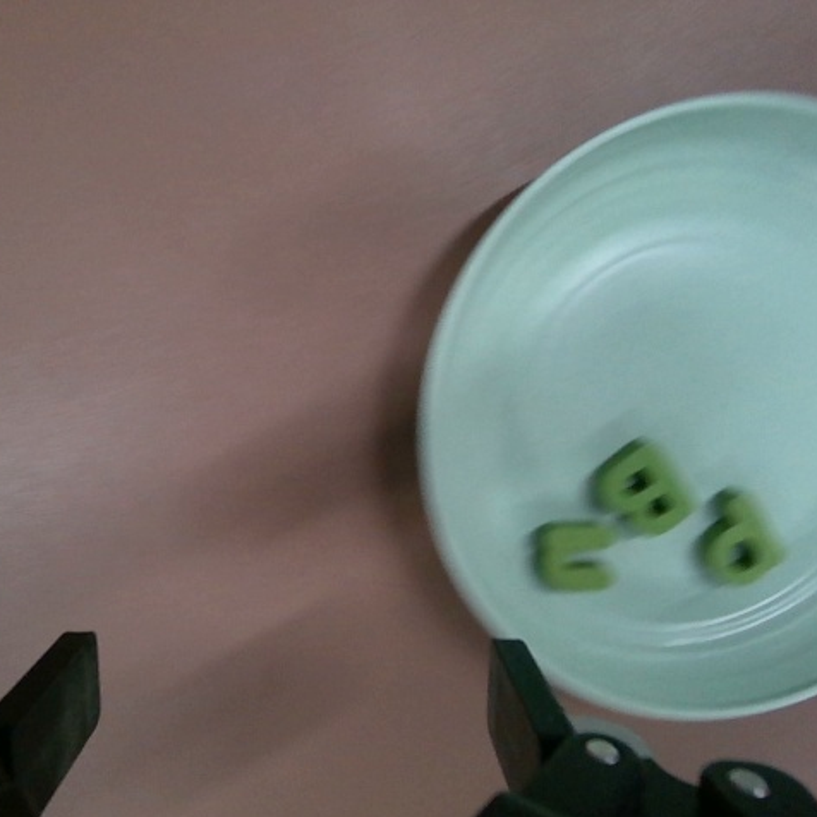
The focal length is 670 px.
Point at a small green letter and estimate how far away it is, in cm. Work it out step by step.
Position in the image: (637, 484)
Edge pixels: (615, 455), (665, 531)
Size in the image = sqrt((665 - 615)**2 + (531 - 455)**2) = 91 px
Physical size ~ 3.2 cm
Depth = focal length * physical size / size in the image = 670 * 3.2 / 91 = 23.6 cm
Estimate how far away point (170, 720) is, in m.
0.236
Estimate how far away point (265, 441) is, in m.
0.226
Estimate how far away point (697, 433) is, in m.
0.232
